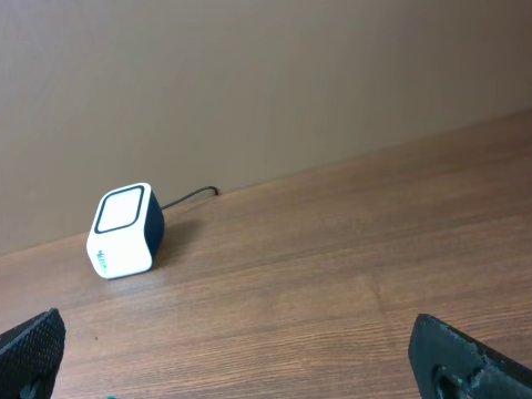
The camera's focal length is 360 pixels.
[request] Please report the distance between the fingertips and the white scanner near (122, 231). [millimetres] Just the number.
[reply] 424
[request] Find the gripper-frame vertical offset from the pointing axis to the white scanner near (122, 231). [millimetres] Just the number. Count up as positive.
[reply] -173
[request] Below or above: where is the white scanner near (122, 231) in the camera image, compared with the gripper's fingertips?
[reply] above
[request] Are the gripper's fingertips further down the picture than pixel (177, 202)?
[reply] yes
